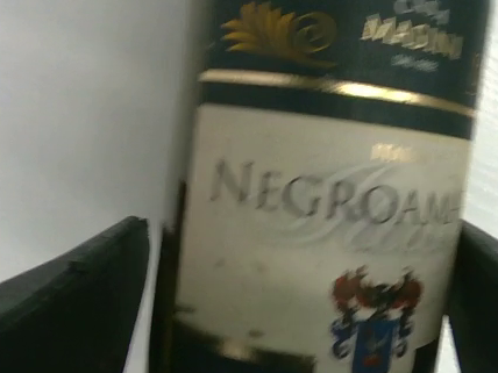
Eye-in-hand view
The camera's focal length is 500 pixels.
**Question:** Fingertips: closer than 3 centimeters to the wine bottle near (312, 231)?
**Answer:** No.

